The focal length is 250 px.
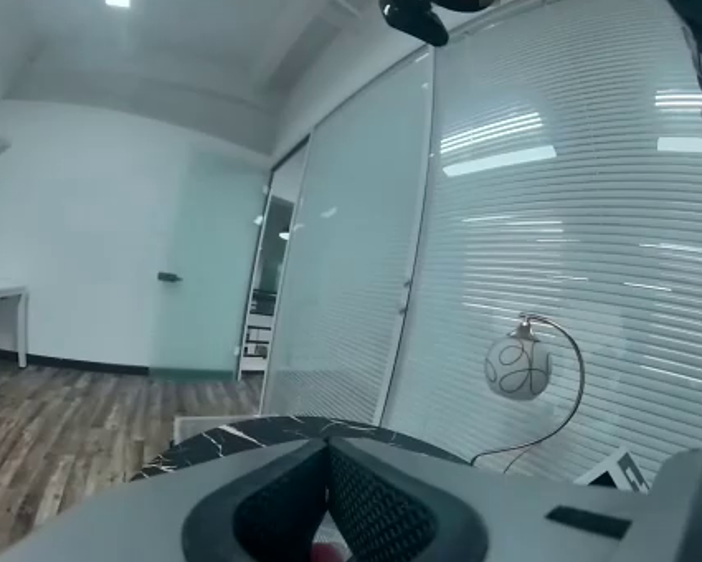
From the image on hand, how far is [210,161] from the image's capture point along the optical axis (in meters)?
2.148

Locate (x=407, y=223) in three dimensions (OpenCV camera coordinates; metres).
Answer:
(0.210, -0.214, 0.928)

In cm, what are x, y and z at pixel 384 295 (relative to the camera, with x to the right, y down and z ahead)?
(12.7, 5.3, 95.5)

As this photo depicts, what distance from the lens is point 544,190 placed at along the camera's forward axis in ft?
1.918

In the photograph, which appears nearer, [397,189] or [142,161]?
[397,189]

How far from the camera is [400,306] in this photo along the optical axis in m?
0.875

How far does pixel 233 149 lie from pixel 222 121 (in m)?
0.339

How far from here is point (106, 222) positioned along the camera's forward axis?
161.4cm

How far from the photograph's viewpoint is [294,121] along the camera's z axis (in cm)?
212.4

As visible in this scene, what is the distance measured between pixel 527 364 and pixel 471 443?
38.2cm

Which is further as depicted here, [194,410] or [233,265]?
[233,265]

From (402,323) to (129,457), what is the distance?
1.617m

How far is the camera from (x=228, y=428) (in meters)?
0.506

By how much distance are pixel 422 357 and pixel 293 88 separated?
309.3cm

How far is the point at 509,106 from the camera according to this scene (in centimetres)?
67.7

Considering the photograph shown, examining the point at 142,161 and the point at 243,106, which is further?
the point at 243,106

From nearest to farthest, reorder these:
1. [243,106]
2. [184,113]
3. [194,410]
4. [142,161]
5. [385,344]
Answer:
[385,344] < [194,410] < [142,161] < [184,113] < [243,106]

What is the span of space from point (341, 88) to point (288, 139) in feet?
2.698

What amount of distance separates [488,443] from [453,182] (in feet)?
2.670

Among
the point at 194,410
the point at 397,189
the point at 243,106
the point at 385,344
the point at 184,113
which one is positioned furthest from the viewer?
the point at 243,106

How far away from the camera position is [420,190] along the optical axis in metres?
0.897

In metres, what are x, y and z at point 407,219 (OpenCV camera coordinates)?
(0.212, -0.235, 0.934)

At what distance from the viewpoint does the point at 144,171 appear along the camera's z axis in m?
1.788
